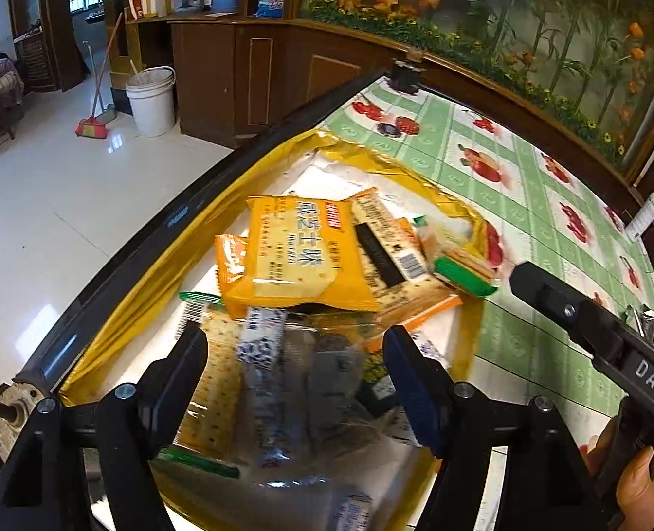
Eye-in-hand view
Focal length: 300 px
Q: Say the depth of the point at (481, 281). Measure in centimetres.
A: 18.0 cm
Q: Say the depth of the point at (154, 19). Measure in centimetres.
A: 98.9 cm
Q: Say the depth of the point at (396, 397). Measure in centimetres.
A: 17.4 cm
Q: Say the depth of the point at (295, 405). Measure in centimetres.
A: 13.1 cm
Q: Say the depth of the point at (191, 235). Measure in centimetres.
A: 17.1 cm
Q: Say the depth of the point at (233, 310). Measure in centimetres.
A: 16.4 cm
